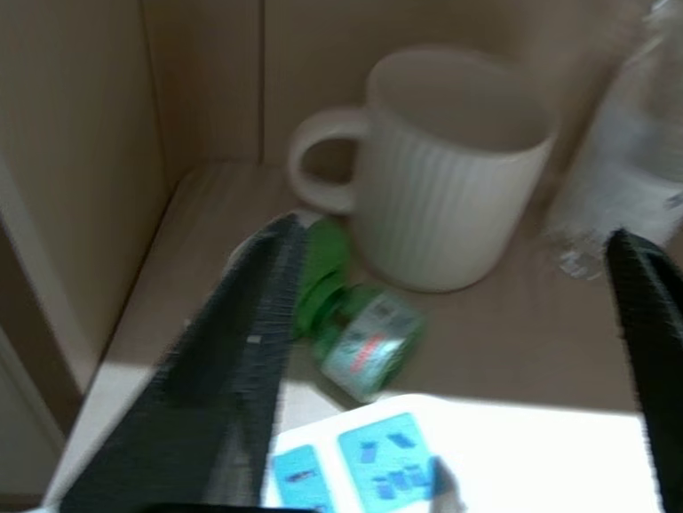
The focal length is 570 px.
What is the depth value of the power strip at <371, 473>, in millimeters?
220 mm
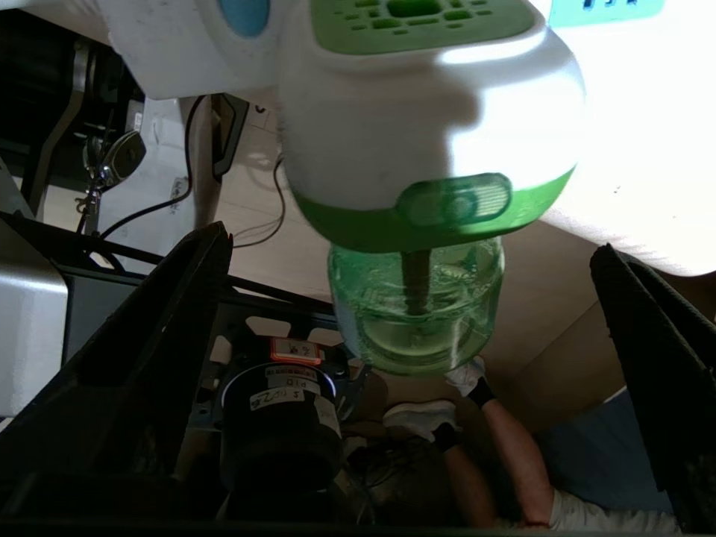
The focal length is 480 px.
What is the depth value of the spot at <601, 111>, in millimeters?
197 mm
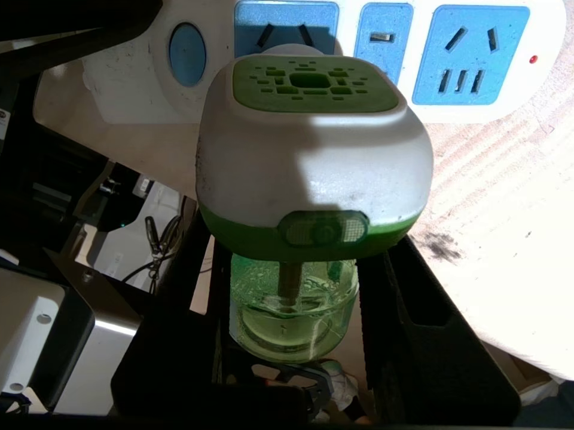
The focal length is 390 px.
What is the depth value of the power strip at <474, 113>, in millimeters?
196 mm
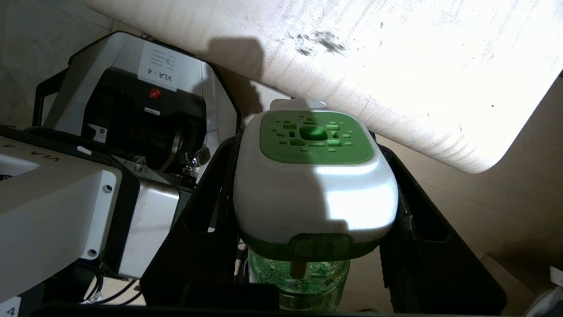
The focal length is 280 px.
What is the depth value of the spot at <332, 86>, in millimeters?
296 mm
